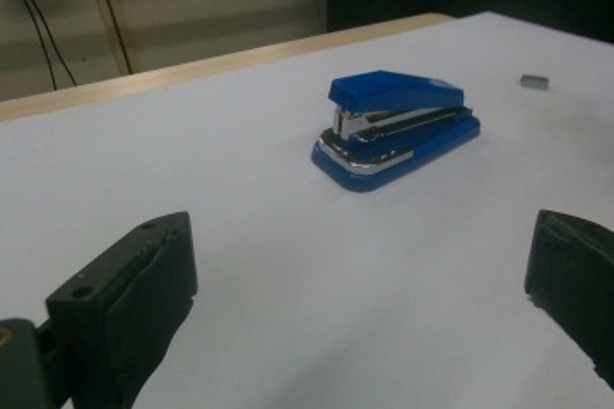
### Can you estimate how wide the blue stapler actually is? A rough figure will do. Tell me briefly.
Somewhere near 7cm.

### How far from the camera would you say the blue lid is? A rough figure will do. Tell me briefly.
22cm or so.

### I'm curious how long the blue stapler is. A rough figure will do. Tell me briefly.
Best guess, 11cm.

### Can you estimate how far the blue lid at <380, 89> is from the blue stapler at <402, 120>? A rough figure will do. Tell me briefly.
4cm or so.

